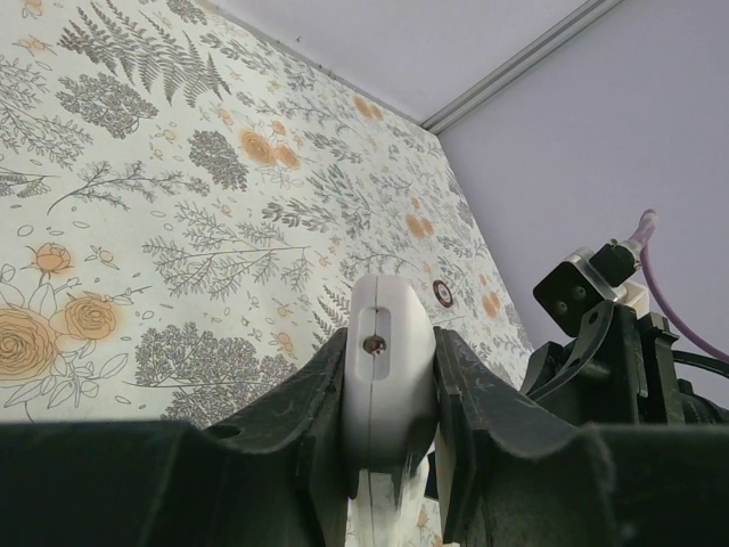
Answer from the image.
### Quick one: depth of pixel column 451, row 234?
76.4 cm from the camera.

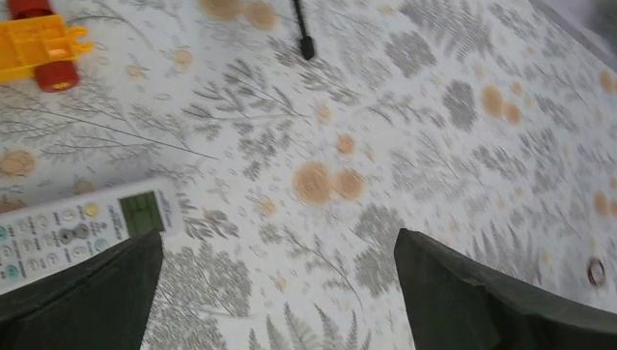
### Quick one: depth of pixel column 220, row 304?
32.6 cm from the camera.

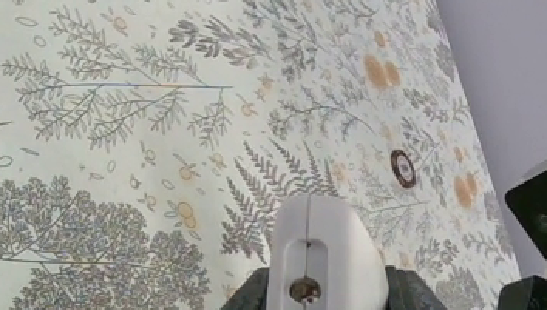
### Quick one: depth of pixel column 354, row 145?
58.1 cm from the camera.

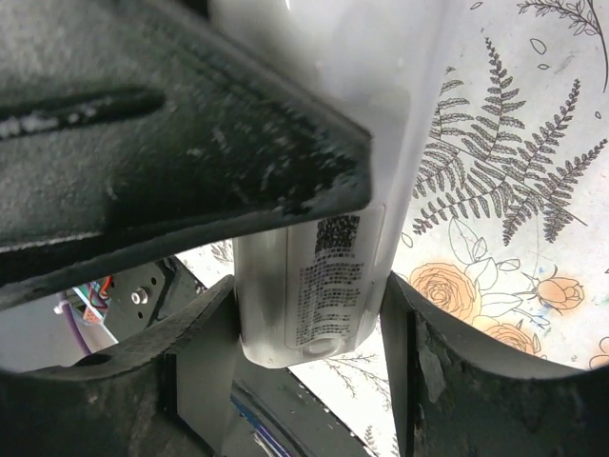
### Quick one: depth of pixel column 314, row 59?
7.4 cm from the camera.

